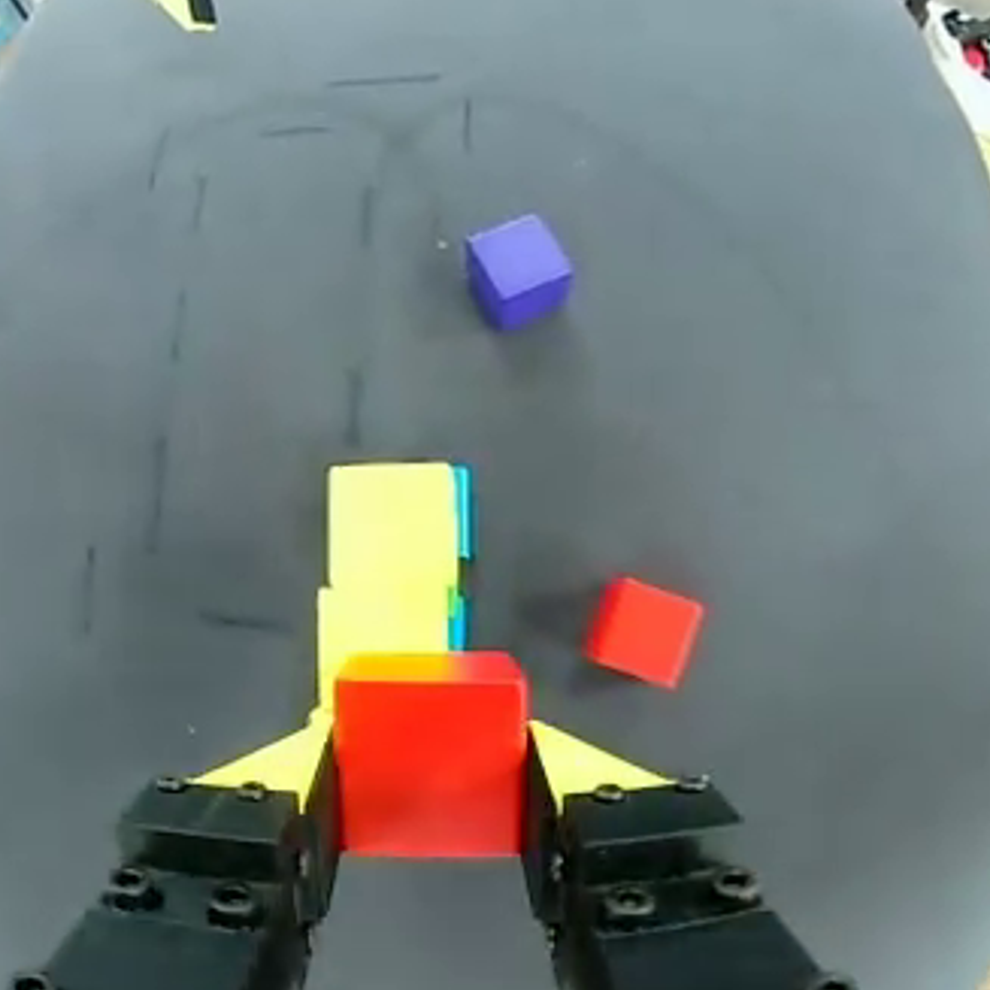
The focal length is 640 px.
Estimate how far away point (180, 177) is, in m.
0.282
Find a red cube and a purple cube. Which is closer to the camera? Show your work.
Red cube: pixel (646, 628), depth ≈ 20.5 cm
Purple cube: pixel (516, 264), depth ≈ 22.9 cm
Compare the depths: 20.5 < 22.9
Answer: red cube
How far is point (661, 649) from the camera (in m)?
0.203
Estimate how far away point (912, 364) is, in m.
0.241
